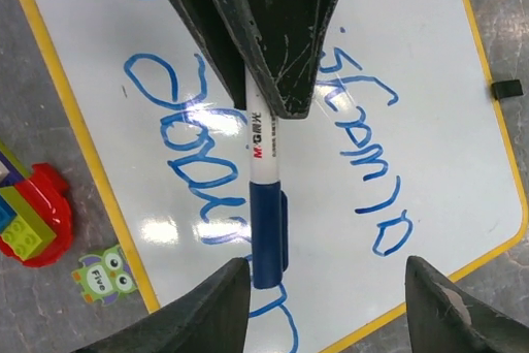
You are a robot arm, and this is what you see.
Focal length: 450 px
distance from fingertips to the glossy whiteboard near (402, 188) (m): 0.155
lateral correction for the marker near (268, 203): left
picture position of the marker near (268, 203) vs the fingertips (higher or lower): higher
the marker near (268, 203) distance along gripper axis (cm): 1.7
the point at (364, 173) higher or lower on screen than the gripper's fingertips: higher
